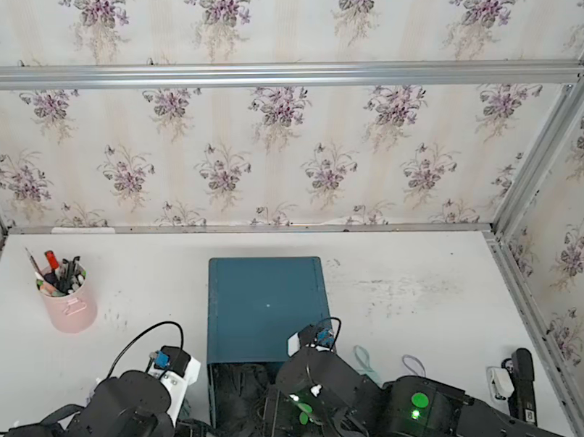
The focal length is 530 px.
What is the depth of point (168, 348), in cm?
62.1
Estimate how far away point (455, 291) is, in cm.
111.9
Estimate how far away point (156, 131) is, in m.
1.087
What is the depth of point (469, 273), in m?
1.151
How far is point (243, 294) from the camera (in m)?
0.826
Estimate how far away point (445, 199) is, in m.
1.237
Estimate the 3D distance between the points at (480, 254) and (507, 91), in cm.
35.6
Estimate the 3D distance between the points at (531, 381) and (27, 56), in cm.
106.8
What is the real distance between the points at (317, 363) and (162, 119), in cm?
71.8
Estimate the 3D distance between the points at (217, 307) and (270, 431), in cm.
24.0
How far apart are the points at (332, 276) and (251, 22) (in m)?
0.526
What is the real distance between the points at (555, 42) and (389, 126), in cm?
31.3
